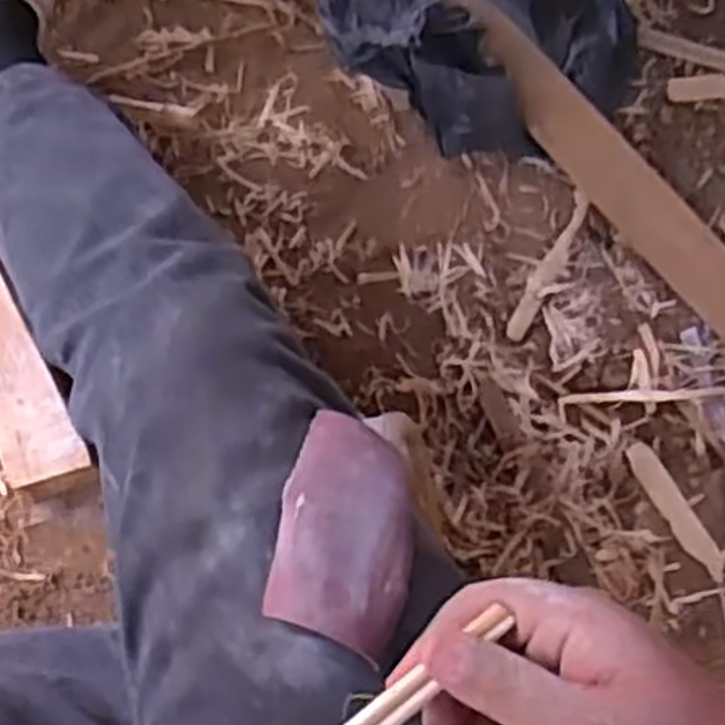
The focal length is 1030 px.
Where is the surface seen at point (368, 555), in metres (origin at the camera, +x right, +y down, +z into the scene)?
(0.003, 0.087, 0.460)

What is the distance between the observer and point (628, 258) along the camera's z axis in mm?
871

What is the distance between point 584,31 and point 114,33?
0.42 m

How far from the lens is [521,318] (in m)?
0.82

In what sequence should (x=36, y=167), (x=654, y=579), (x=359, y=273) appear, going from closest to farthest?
(x=36, y=167) < (x=654, y=579) < (x=359, y=273)

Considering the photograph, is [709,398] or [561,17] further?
[561,17]

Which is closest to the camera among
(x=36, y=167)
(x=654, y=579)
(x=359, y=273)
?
(x=36, y=167)

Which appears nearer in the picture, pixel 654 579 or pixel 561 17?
pixel 654 579

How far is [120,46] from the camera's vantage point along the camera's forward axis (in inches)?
36.62

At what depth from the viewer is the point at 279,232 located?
845 millimetres

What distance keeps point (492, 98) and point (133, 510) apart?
482 mm

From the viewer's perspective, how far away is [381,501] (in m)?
0.48

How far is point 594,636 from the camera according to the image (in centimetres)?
36.2

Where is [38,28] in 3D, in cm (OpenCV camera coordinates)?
(-25.0, -25.7, 78.9)

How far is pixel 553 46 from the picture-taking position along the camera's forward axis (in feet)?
2.96

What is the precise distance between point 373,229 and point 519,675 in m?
0.55

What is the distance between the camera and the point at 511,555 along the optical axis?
2.400 ft

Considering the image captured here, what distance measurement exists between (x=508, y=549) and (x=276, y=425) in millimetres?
308

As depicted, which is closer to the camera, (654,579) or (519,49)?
(654,579)

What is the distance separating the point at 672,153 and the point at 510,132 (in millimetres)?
161

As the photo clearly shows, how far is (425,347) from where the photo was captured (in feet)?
2.66

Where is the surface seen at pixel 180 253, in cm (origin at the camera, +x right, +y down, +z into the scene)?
(-9.9, -5.9, 55.8)

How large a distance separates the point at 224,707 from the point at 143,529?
9.6 centimetres
